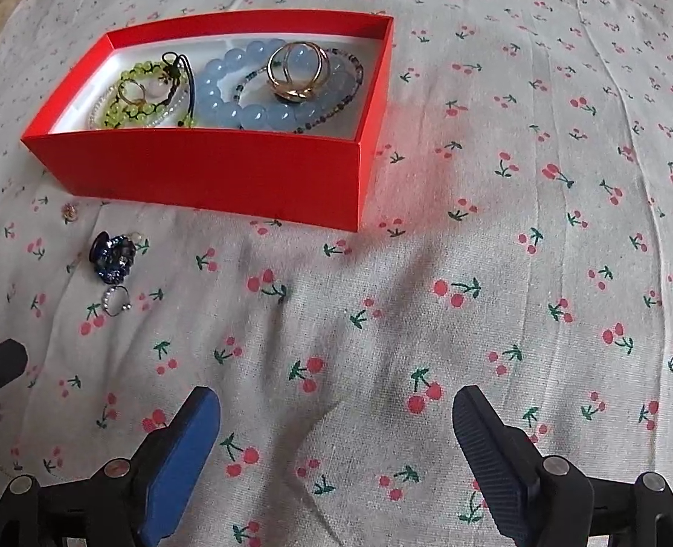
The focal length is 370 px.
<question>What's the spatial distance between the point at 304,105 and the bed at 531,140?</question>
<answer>Going straight from the point at 304,105 to the bed at 531,140 covers 12 centimetres.</answer>
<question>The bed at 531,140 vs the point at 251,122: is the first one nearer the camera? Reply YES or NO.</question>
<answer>NO</answer>
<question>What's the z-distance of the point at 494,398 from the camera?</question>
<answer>From the lens, the point at 494,398 is about 13 centimetres away.</answer>
